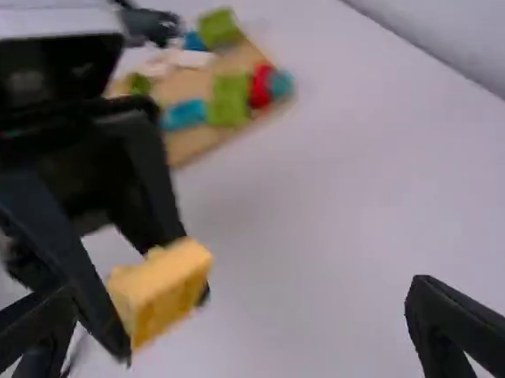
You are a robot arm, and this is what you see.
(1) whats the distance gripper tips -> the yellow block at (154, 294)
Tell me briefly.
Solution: Something like 0.039 metres.
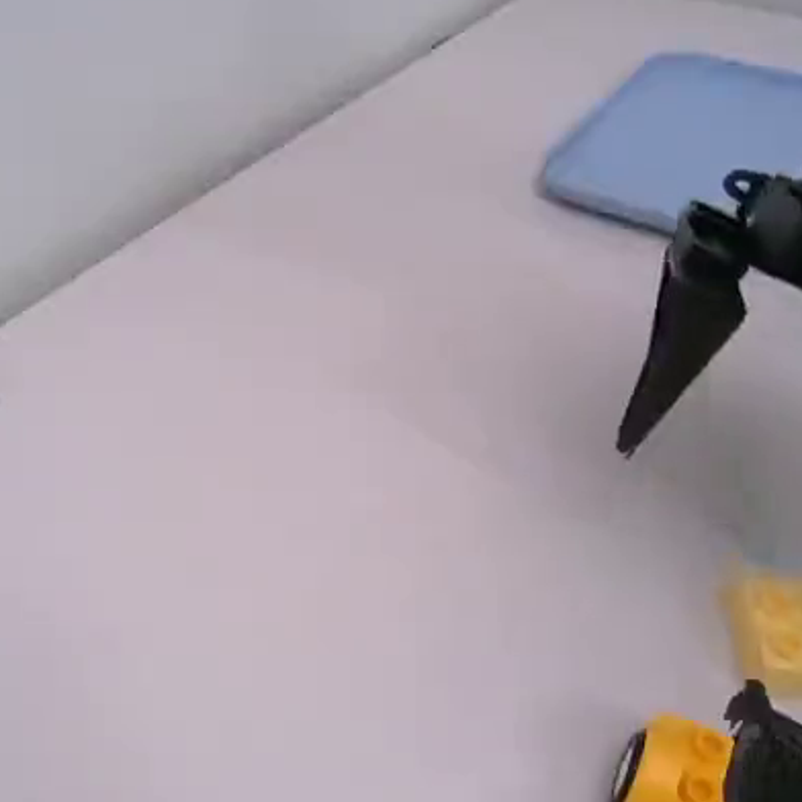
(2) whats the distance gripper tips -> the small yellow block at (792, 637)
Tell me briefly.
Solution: Something like 0.248 metres.
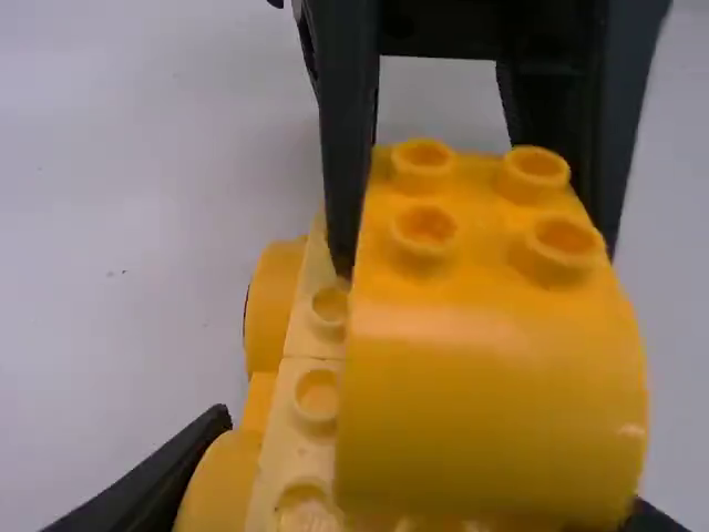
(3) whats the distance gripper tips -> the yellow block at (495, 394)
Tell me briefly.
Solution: Something like 0.054 metres.
